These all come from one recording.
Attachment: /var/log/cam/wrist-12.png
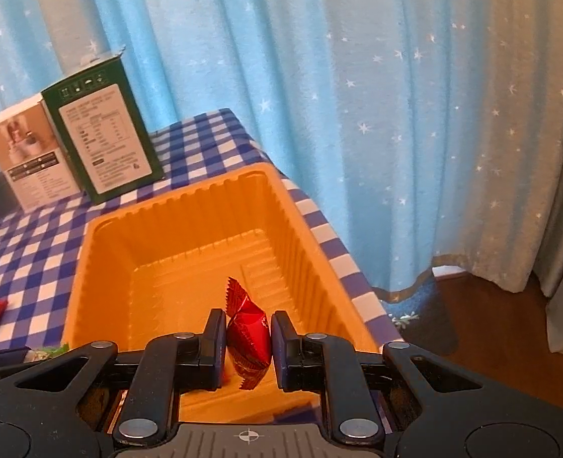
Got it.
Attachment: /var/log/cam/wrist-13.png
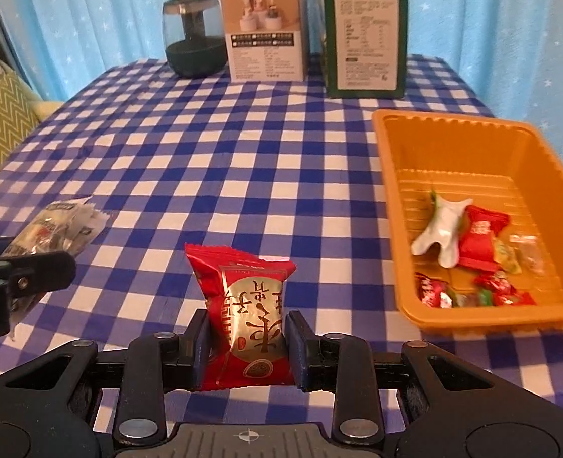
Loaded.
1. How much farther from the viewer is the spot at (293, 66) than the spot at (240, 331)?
About 48.9 centimeters.
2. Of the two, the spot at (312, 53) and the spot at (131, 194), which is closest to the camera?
The spot at (131, 194).
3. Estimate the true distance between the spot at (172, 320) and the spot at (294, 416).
About 12.8 centimeters.
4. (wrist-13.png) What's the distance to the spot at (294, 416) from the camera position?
About 23.3 centimeters.
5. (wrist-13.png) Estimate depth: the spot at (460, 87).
About 59.0 centimeters.
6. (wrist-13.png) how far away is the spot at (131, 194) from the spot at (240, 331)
About 34.8 centimeters.
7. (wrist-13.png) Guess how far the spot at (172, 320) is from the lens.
About 29.5 centimeters.
